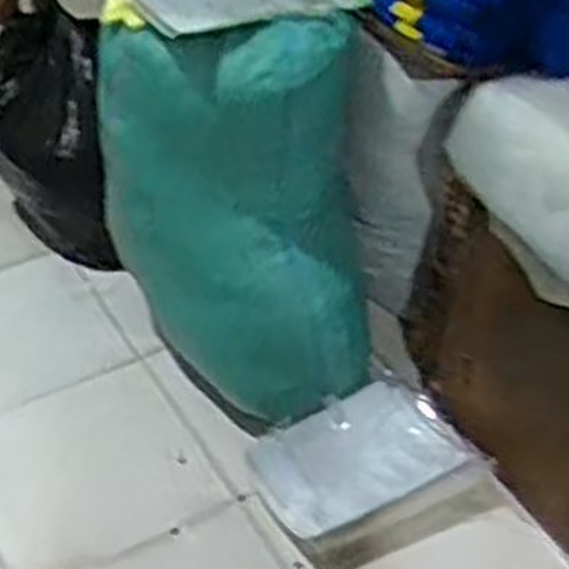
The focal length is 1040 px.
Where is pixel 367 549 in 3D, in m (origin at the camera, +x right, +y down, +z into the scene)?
(0.135, 0.432, 1.689)

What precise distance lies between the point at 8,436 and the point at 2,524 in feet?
0.555

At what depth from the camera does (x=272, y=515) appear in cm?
171.8

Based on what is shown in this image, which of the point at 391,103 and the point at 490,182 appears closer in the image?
the point at 490,182

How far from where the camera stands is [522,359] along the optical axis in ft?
5.689

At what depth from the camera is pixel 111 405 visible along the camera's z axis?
187.0cm

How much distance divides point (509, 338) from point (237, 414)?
498mm

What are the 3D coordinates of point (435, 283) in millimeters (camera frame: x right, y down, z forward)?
(270, -2, 1900)

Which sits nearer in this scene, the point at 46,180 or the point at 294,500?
the point at 294,500

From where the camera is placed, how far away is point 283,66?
1.579 meters

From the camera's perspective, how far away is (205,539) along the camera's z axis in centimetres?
171.6

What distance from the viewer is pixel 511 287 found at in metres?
1.715

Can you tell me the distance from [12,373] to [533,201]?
1131mm

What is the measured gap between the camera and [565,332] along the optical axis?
1586 mm

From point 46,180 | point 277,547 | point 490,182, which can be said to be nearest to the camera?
point 490,182

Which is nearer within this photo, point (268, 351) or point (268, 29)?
point (268, 29)

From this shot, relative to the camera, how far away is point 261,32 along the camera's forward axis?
1567 mm

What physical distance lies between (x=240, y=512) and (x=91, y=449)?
292 millimetres

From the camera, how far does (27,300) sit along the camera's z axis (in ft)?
6.925

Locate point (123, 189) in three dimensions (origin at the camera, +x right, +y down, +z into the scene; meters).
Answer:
(-0.284, -0.167, 1.821)

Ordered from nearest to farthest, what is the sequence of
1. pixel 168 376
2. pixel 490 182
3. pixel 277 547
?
pixel 490 182, pixel 277 547, pixel 168 376

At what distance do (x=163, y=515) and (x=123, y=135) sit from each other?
0.649 metres

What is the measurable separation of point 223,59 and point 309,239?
397mm
